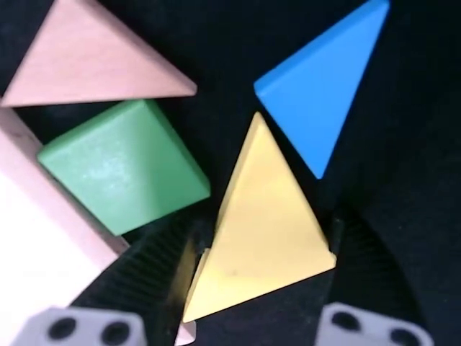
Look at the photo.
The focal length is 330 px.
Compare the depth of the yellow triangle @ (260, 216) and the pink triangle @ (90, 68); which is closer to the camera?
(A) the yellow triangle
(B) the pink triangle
B
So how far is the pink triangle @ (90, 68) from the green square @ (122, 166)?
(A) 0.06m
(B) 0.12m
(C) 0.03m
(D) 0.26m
C
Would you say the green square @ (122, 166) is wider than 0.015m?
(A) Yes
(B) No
A
